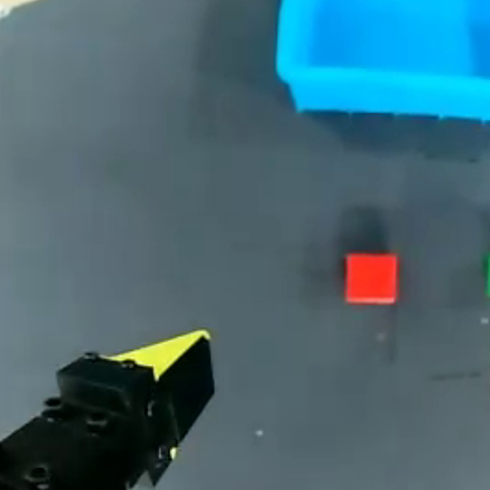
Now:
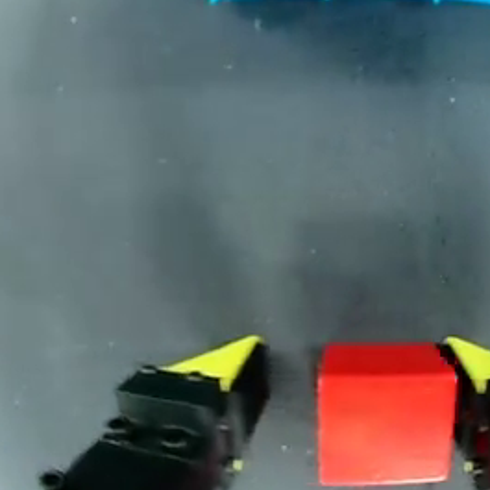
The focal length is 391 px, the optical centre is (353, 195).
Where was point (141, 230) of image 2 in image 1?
[273, 210]
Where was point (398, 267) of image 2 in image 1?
[378, 227]
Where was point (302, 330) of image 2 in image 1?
[340, 251]
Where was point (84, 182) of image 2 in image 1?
[243, 189]
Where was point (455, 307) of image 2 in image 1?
[401, 244]
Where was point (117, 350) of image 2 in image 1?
[256, 263]
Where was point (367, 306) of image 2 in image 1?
[366, 241]
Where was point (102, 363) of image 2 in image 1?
[246, 271]
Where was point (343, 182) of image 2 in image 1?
[357, 194]
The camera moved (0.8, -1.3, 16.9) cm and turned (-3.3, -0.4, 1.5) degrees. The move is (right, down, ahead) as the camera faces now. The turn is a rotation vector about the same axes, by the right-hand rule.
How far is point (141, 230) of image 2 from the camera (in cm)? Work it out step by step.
In image 1: (273, 210)
Lens distortion: too large to triangulate
Depth ≈ 10.1 cm
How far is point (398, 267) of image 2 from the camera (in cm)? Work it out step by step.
In image 1: (378, 227)
Lens distortion: small
With the camera's turn undone = (378, 227) rotated by (3.3, 0.4, -1.5) degrees = (381, 204)
Parallax in y = 204 - 267 = -63 px
Pixels from centre = 204 - 195 = 9 px
Depth = (focal length * move down - pixels from centre * move ahead) / parallax = (391 * (-1.3) - 9 * 16.9) / (-63) = (-508.3 - 152.1) / (-63) = -660.4 / (-63) = 10.5 cm
